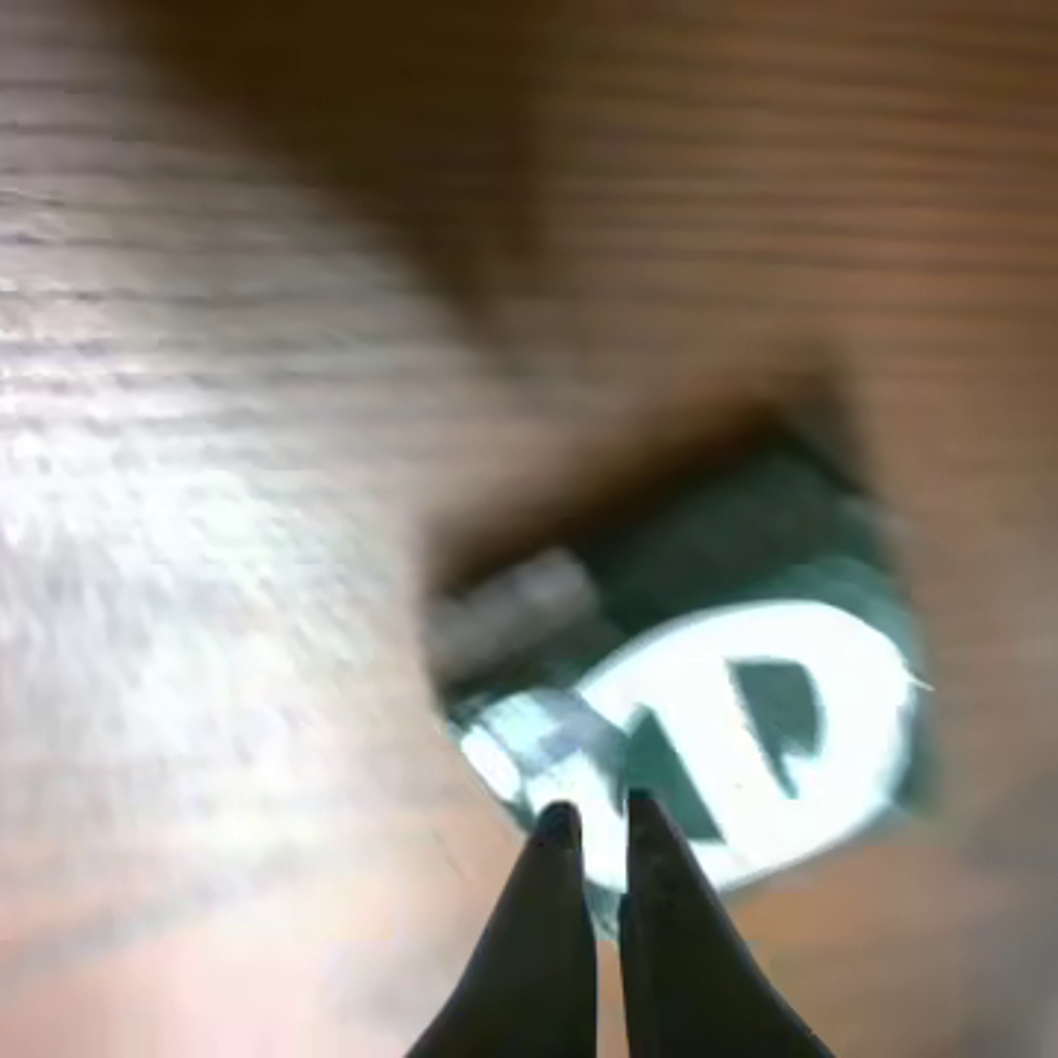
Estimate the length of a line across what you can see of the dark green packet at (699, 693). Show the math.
Real span ≈ 5.8 cm
Endpoints: (612, 512), (784, 869)
Apparent span = √((784 − 612)² + (869 − 512)²) = 396 px
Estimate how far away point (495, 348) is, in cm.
12.0
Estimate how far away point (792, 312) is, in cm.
13.0
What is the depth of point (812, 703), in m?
0.130
